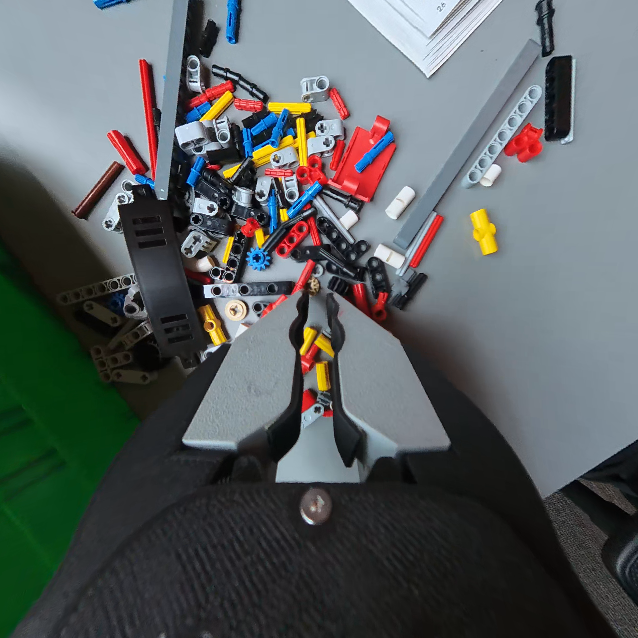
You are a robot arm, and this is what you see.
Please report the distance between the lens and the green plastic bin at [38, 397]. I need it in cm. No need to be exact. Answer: 13 centimetres
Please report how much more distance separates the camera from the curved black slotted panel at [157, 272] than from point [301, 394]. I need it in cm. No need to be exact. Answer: 6 centimetres
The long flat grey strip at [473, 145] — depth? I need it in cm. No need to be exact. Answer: 14 centimetres
